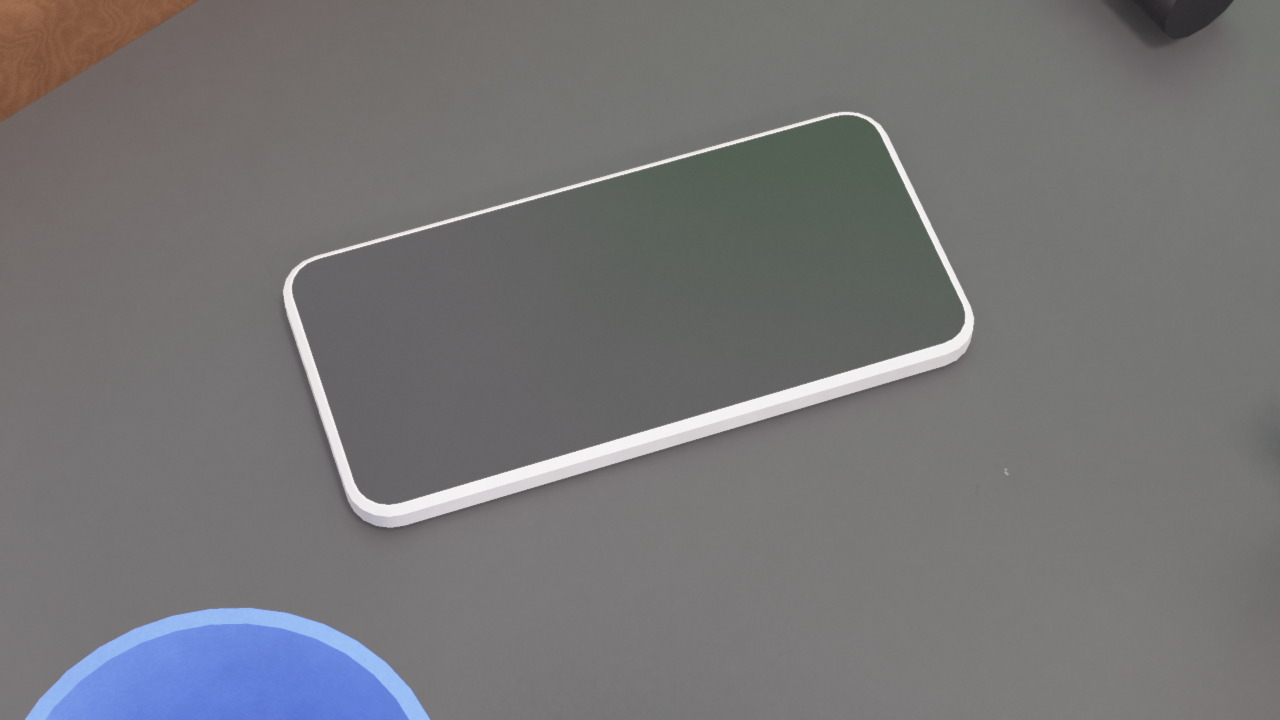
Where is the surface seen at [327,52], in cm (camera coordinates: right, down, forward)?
(-7.6, -7.5, 66.2)

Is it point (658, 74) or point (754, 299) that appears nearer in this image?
point (754, 299)

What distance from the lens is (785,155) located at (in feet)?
2.09

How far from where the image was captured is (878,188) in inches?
24.87

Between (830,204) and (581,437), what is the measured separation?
0.09 metres

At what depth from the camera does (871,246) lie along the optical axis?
62.3 centimetres

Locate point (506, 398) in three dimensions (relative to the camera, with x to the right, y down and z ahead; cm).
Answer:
(-3.0, 0.9, 60.1)

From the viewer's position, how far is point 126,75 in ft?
2.16

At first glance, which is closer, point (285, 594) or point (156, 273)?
point (285, 594)

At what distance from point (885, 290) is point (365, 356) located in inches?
4.66

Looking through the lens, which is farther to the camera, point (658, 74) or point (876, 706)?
point (658, 74)

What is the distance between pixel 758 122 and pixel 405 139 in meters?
0.08

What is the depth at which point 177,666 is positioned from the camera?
47.5cm

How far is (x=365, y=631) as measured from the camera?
0.58m

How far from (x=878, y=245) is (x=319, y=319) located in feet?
0.42

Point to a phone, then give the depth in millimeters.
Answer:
(622, 317), 612 millimeters

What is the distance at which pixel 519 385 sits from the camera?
603mm

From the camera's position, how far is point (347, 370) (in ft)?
1.98
